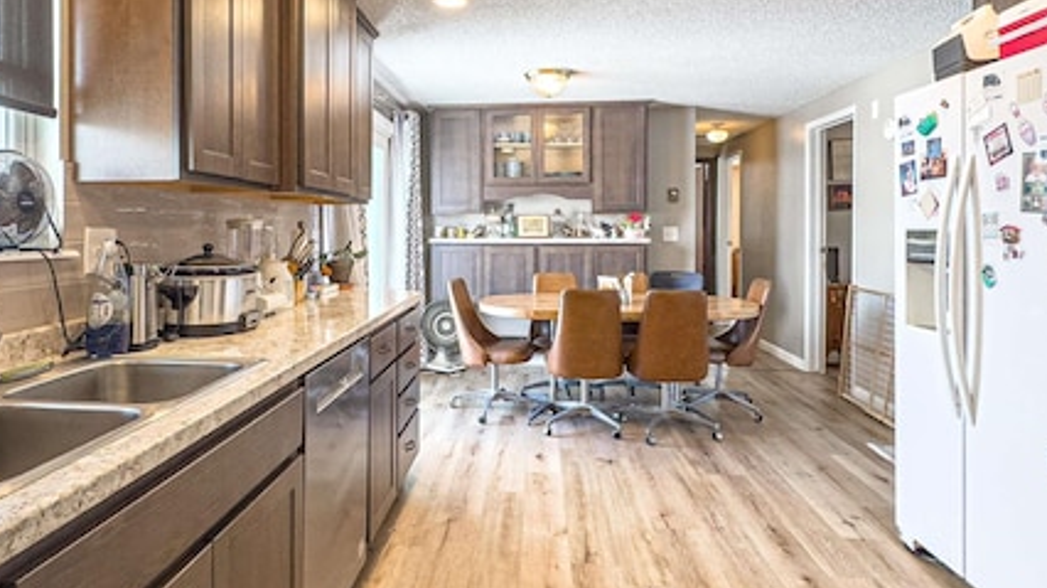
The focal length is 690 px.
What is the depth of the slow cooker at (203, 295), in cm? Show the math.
Edge pixels: (157, 289), (260, 289)
Actual size ~ 30.4 cm
Size in the image = 260 - 157 = 103 px
Depth = focal length * actual size / size in the image = 690 * 30.4 / 103 = 203.7 cm
